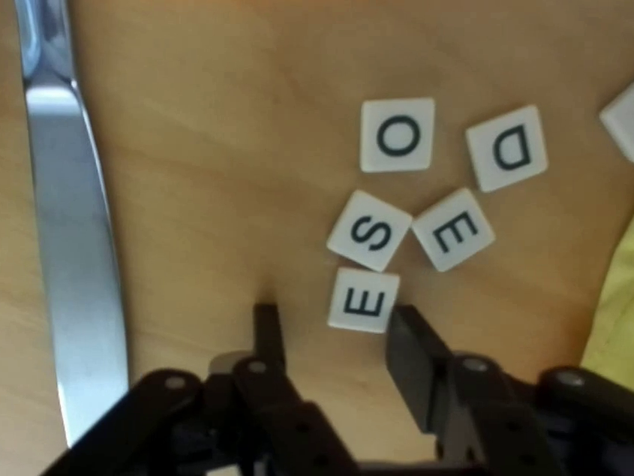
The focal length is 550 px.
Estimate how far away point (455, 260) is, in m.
0.159
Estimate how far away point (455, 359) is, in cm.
13.1
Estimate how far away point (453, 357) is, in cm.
13.1
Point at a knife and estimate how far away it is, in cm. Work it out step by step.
Position in the image: (74, 231)
Edges: (37, 223), (109, 214)
Size in pixels = √((109 − 37)² + (223 − 214)²) = 73 px
Actual size ≈ 2.0 cm
Depth = focal length × actual size ÷ size in pixels = 550 × 2.0 ÷ 73 = 15.1 cm
